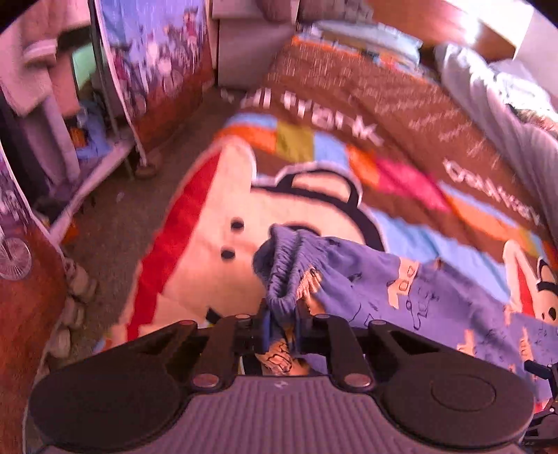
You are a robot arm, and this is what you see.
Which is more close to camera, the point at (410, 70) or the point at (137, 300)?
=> point at (137, 300)
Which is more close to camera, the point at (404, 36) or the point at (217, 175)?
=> point at (217, 175)
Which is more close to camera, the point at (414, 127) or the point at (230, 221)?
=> point at (230, 221)
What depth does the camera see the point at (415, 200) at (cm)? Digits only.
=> 38.1
